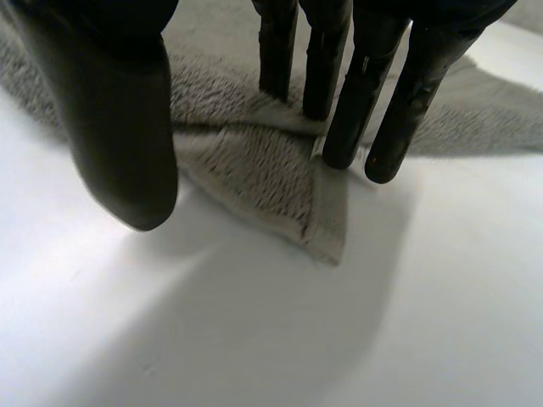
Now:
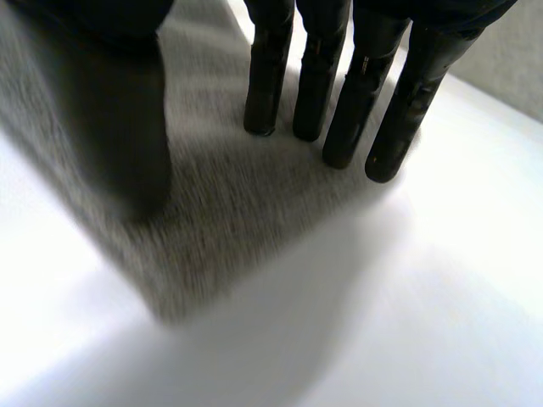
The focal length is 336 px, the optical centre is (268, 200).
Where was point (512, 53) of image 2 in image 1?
out of view
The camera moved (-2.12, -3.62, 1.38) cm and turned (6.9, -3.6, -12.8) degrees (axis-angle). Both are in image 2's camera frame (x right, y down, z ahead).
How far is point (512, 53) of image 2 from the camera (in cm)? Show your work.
Match in image 1: out of view, so can't triangulate
Depth ≈ 57.4 cm
